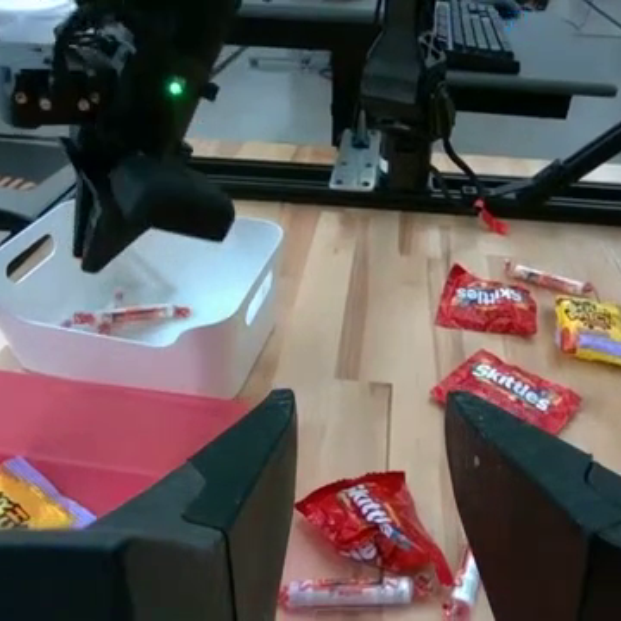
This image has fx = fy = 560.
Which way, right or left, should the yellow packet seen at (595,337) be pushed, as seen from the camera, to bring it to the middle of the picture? Left
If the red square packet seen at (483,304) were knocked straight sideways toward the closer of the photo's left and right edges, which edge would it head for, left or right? Right
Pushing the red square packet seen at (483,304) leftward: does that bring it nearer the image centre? Yes
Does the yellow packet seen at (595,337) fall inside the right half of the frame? Yes
